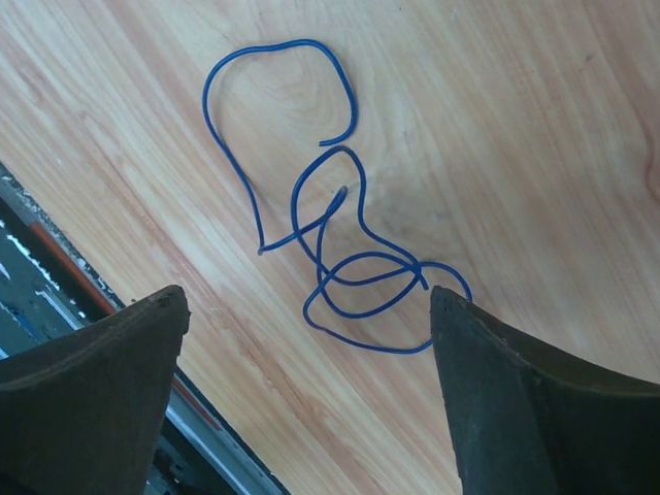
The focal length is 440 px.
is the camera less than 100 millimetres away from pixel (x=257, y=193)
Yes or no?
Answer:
no
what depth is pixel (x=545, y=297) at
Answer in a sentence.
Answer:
The depth at pixel (x=545, y=297) is 159 millimetres.
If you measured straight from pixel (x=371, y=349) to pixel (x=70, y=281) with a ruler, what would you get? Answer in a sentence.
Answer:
Pixel (x=371, y=349) and pixel (x=70, y=281) sit about 192 millimetres from each other.
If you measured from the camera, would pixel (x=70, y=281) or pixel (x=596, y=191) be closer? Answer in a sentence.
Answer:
Of pixel (x=70, y=281) and pixel (x=596, y=191), the camera is closer to pixel (x=596, y=191).
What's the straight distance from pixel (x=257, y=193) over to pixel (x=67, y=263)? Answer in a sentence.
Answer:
Measured point to point, pixel (x=257, y=193) and pixel (x=67, y=263) are 155 millimetres apart.
